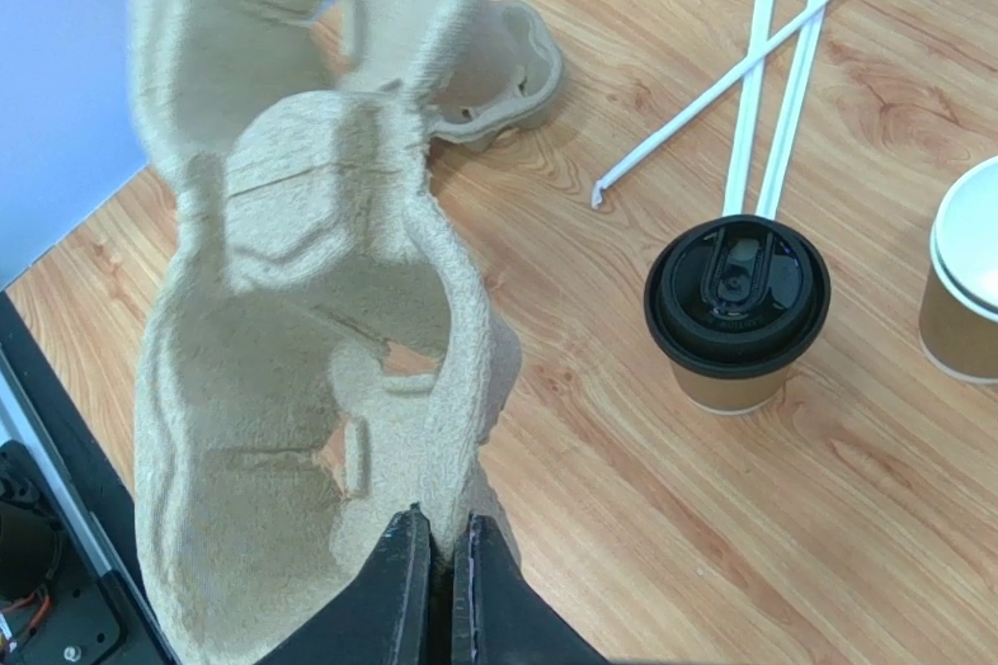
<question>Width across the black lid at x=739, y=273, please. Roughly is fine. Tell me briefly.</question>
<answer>The black lid at x=739, y=273 measures 3 inches across.</answer>
